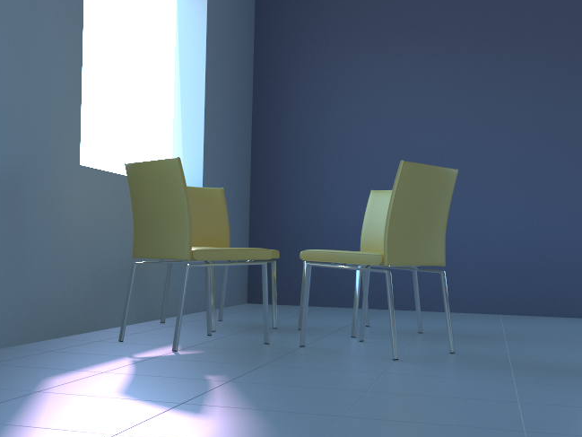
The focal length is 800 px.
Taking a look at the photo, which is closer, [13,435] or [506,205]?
[13,435]

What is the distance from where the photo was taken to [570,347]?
3359mm

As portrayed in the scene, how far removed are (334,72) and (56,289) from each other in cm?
304

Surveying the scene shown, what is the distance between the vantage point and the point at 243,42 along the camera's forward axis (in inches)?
217

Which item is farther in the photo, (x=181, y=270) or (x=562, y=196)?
(x=562, y=196)

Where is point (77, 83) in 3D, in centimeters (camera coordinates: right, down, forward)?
(-88, -56, 330)

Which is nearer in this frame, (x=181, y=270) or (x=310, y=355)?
(x=310, y=355)

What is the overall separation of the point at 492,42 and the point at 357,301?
2.61 metres

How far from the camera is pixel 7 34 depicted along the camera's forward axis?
282 centimetres

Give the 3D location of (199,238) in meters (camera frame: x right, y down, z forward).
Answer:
(-0.46, 0.10, 4.00)

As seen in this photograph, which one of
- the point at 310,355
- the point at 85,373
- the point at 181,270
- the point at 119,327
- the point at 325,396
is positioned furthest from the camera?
the point at 181,270

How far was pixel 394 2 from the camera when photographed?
552 centimetres

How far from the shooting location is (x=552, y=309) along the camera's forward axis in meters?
5.17

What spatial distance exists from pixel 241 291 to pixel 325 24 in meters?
1.95

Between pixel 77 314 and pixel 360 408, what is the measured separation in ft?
5.84

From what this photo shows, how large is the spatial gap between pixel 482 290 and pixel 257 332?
219 centimetres

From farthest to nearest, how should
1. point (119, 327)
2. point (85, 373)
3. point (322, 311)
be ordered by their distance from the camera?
point (322, 311), point (119, 327), point (85, 373)

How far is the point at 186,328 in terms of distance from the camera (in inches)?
145

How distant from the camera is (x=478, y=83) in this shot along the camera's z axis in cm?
536

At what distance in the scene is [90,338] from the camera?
3.16m

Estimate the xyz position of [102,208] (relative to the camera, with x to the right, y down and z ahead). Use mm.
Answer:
(-837, -44, 3517)

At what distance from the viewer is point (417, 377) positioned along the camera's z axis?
2.40 meters

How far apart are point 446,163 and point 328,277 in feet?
3.63
